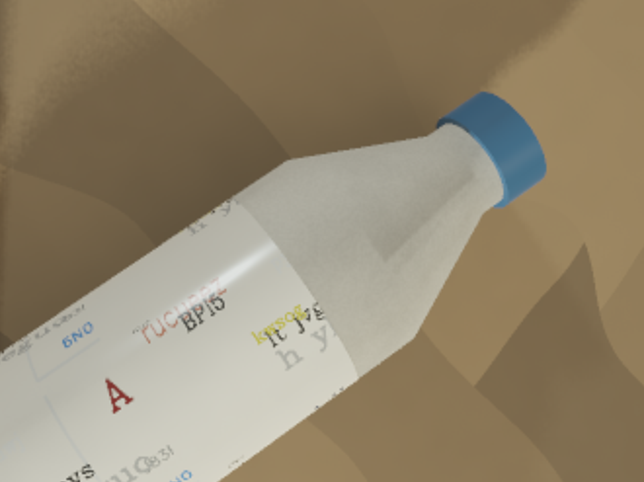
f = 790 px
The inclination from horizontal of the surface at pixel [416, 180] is 38°.
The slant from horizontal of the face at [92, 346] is 50°.
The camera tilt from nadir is 19°.
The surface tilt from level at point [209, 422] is 11°.
